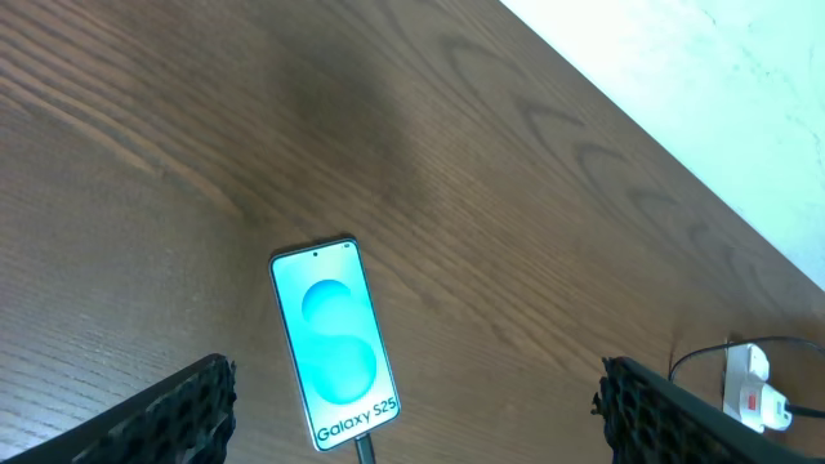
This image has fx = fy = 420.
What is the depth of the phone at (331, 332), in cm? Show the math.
True span ≈ 14.5 cm
Opposite edges: (309, 247), (359, 434)
Apparent span = √((359 − 309)² + (434 − 247)²) = 194 px
Distance = focal length × true span ÷ apparent span = 420 × 14.5 ÷ 194 = 31.4 cm
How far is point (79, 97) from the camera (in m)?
0.266
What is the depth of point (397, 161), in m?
0.374
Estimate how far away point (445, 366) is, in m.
0.366
